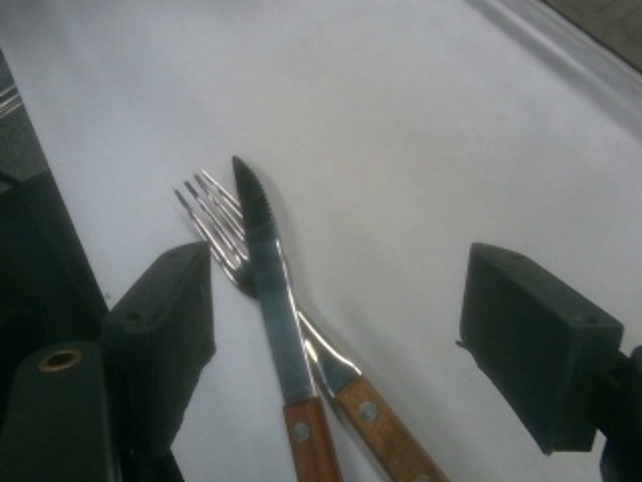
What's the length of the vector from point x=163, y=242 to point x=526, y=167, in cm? Point x=163, y=242 and point x=526, y=167 are 15.9 centimetres apart.
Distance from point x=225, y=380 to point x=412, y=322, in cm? distance from point x=412, y=322 to point x=225, y=380 is roughly 7.5 centimetres
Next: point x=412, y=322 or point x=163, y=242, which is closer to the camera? In the depth comparison of point x=412, y=322 and point x=163, y=242, the closer one is point x=412, y=322.
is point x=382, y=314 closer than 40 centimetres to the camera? Yes.
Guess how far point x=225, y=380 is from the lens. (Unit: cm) Point x=225, y=380 has a depth from the camera of 16.7 centimetres.
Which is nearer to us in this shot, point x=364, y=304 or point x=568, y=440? Of point x=364, y=304 and point x=568, y=440, the shallower in depth is point x=568, y=440.
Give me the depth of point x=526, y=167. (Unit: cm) The depth at point x=526, y=167 is 18.4 centimetres.
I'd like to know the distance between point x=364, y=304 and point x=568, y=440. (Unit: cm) Measured in 3D, the distance from point x=364, y=304 to point x=568, y=440 is 10.1 centimetres.
